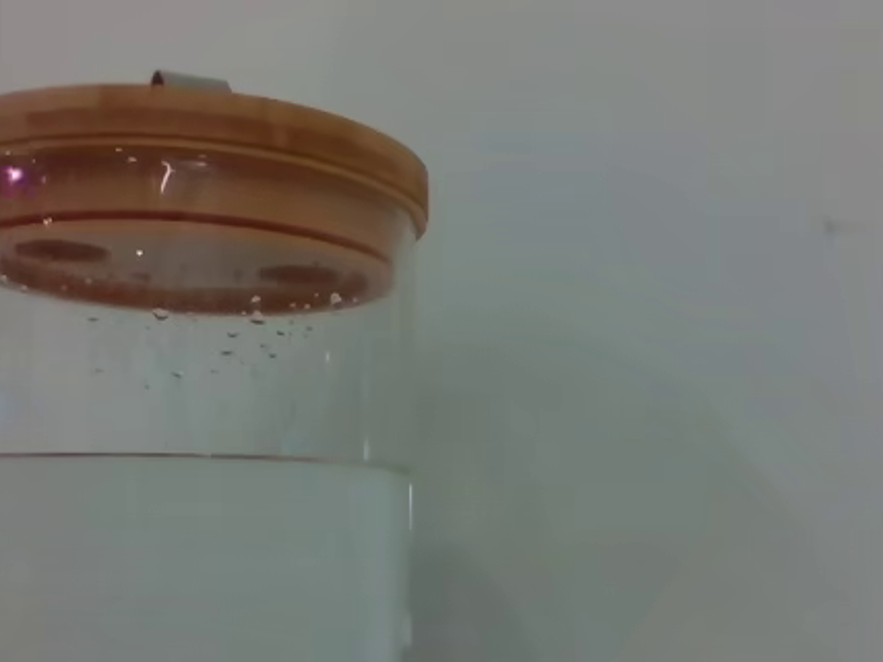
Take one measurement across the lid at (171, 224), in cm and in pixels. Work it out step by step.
Real size ≈ 5.6 cm
Opposite edges: (165, 307), (181, 88)
Size in pixels = √((181 - 165)² + (307 - 88)²) = 220 px
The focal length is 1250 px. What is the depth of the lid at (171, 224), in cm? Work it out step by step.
Depth = focal length × real size / size in pixels = 1250 × 5.6 / 220 = 31.8 cm
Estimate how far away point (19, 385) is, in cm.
33.6
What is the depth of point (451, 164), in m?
0.49
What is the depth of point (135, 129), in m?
0.32
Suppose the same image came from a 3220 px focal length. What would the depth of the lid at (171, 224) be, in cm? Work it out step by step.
Depth = focal length × real size / size in pixels = 3220 × 5.6 / 220 = 82.0 cm
